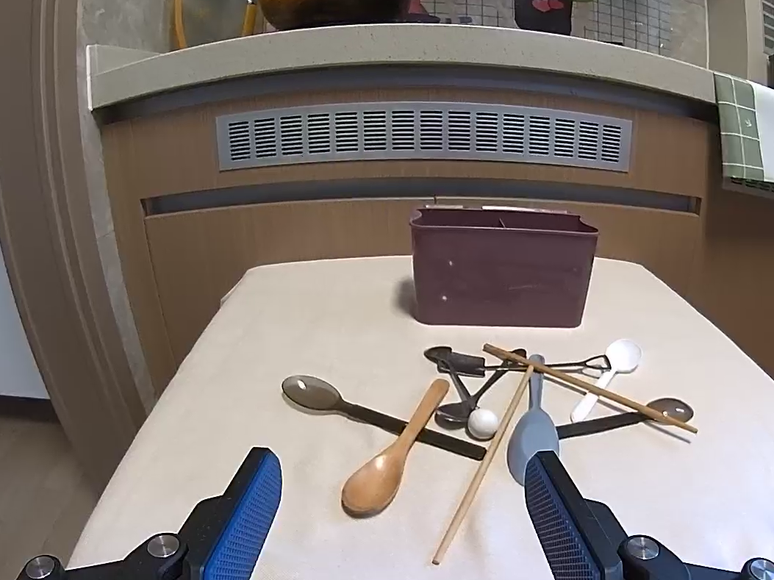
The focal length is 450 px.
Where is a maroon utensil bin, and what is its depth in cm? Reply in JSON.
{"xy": [482, 265], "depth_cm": 42.8}
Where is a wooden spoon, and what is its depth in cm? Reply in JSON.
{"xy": [372, 487], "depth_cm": 25.9}
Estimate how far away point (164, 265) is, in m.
0.639
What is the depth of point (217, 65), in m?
0.482
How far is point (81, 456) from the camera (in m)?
0.665
